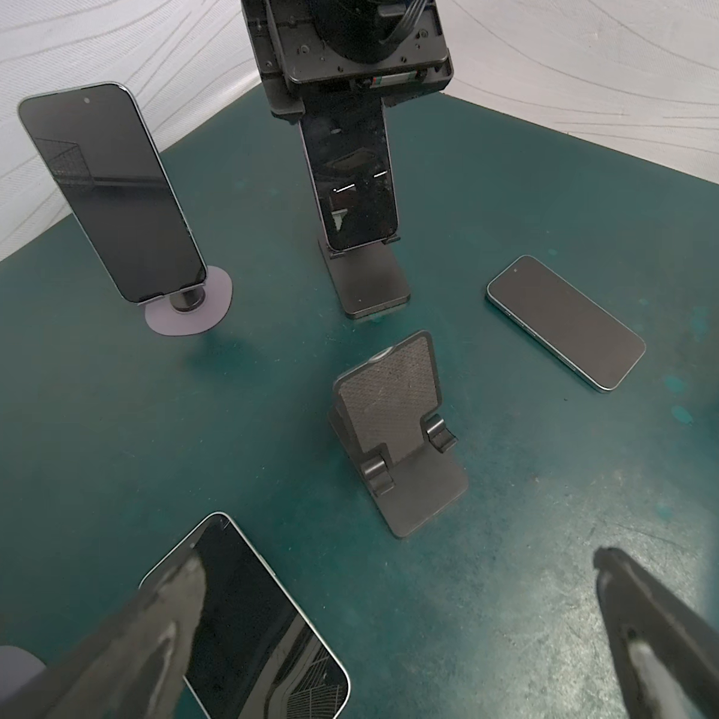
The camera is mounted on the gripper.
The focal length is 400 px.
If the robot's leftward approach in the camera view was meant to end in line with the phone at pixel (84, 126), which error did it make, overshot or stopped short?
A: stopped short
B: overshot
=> A
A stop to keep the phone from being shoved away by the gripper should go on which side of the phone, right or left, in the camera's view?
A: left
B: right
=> A
